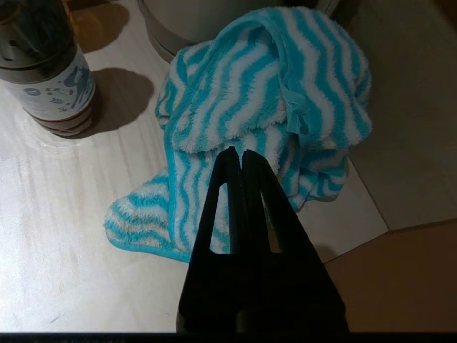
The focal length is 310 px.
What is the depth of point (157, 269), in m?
0.276
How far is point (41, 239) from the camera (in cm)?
27.4
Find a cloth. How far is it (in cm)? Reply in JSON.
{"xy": [265, 93], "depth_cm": 20.0}
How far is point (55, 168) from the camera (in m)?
0.295
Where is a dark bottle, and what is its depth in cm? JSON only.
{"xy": [15, 32], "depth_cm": 18.4}
